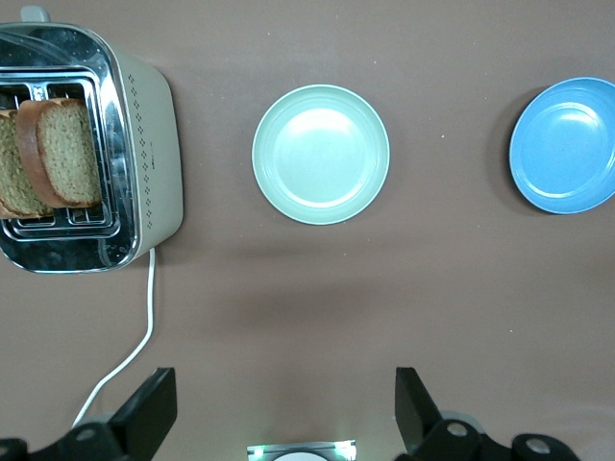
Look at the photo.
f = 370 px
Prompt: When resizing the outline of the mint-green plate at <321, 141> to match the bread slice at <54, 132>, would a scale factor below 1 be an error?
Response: No.

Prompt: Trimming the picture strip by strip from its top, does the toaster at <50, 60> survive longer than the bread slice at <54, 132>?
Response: No.

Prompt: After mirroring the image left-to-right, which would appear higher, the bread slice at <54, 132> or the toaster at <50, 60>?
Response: The toaster.

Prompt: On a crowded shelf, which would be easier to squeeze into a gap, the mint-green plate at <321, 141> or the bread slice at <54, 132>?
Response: The bread slice.

